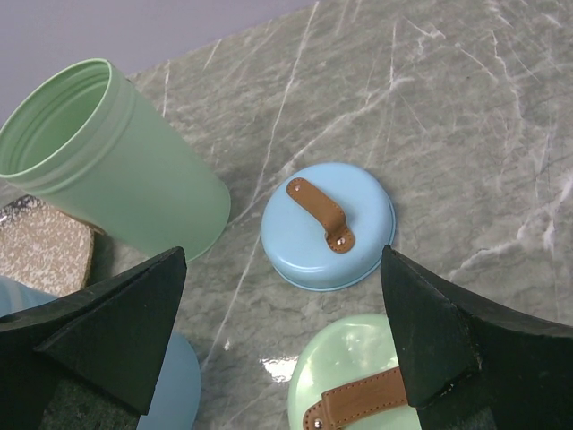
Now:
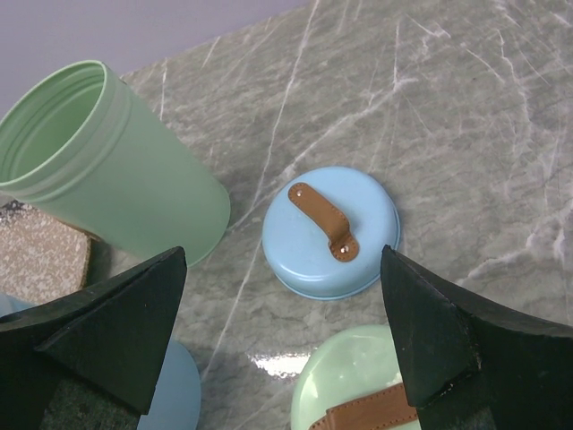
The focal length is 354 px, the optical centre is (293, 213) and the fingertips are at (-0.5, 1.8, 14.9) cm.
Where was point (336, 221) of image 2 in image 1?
[332, 214]
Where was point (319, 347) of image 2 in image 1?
[315, 336]
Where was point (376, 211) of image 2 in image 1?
[372, 205]
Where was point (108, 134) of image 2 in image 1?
[113, 129]
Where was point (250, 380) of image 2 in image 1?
[248, 369]
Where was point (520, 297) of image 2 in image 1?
[511, 287]
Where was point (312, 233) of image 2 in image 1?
[309, 226]
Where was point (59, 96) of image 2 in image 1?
[66, 93]
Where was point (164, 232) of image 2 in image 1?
[166, 228]
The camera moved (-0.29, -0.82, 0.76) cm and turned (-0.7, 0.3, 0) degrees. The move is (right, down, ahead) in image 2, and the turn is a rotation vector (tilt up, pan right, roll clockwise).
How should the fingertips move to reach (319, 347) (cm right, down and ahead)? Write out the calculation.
Same point in image 1: (315, 336)
Lens distortion: small
With the camera's turn undone = (315, 336) rotated by (0.7, -0.3, 0) degrees = (313, 331)
Shift in y = 331 − 347 = -16 px
Pixels from centre = 331 − 213 = 118 px
Depth = (focal length × move down − pixels from centre × move ahead) / shift = (354 × (-0.82) − 118 × 0.76) / (-16) = (-290.28 − 89.68) / (-16) = -379.96 / (-16) = 23.7 cm
Right of the camera = (x − centre x) × depth / focal length = (319 − 293) × 23.7 / 354 = 1.7 cm
Down from the camera = (y − centre y) × depth / focal length = (347 − 213) × 23.7 / 354 = 9.0 cm
Offset = (right, down, depth) − fingertips = (1.7, 9.0, 23.7) − (-0.5, 1.8, 14.9) = (2.2, 7.2, 8.8) cm
Between the fingers? no
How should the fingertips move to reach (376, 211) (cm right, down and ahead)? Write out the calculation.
Same point in image 1: (372, 205)
Lens distortion: small, but the point shifts too little to triangulate reliably
Depth ≈ 25.6 cm
Right of the camera = (x − centre x) × depth / focal length = (376 − 293) × 25.6 / 354 = 6.0 cm
Down from the camera = (y − centre y) × depth / focal length = (211 − 213) × 25.6 / 354 = -0.1 cm
Offset = (right, down, depth) − fingertips = (6.0, -0.1, 25.6) − (-0.5, 1.8, 14.9) = (6.5, -1.9, 10.7) cm
Between the fingers? no
